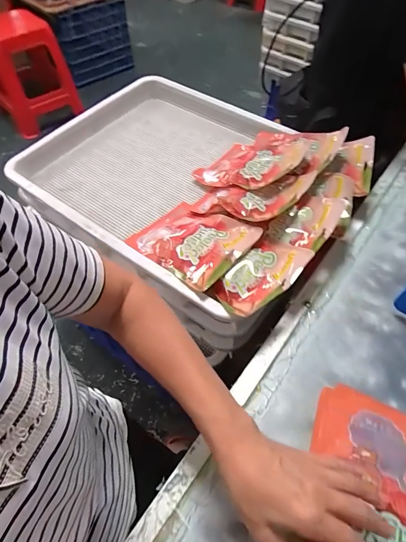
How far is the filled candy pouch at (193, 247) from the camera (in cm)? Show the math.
Opposite edges: (125, 242), (262, 230)
Real span ≈ 24.5 cm
Span in pixels = √((262 - 125)² + (242 - 230)²) = 138 px
Focal length ≈ 340 px
Depth = focal length × real span / span in pixels = 340 × 24.5 / 138 = 60.4 cm
